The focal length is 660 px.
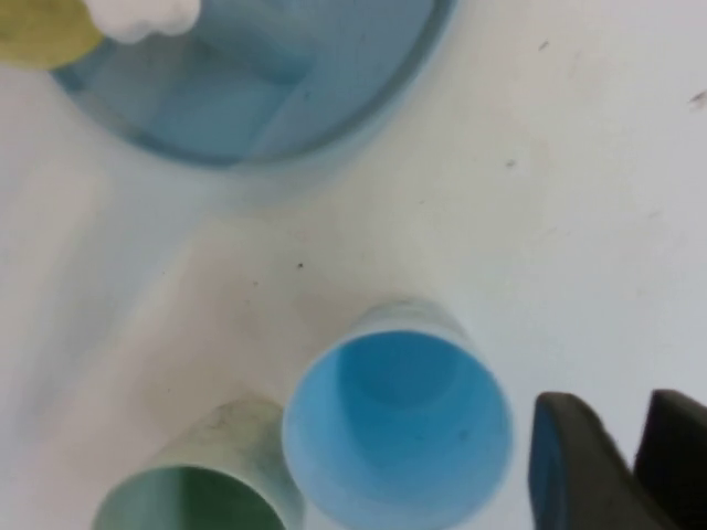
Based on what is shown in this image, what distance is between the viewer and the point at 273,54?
0.26m

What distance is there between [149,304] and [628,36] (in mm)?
223

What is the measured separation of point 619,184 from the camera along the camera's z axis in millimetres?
272

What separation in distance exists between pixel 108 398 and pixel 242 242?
0.311 feet

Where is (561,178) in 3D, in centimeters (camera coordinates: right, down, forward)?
(8.7, -3.9, 27.4)

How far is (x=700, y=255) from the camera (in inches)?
10.85

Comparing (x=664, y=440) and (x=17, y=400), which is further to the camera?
(x=17, y=400)

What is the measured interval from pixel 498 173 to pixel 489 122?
21mm

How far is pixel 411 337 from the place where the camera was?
28.6 centimetres

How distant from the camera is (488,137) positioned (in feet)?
0.89

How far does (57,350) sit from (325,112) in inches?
6.23

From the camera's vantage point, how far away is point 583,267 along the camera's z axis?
281mm

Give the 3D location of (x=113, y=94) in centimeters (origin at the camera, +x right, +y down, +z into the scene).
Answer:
(-9.8, -7.4, 27.8)

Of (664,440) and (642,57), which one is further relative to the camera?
(642,57)

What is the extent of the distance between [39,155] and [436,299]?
0.18 meters

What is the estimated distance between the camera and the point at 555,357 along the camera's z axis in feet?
0.95

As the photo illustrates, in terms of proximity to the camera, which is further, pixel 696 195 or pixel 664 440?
pixel 696 195

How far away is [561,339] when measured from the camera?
289 mm

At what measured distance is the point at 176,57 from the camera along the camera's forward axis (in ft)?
0.90

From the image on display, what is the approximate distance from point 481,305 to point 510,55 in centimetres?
10.3

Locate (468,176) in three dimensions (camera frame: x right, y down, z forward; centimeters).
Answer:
(5.0, -4.1, 27.7)
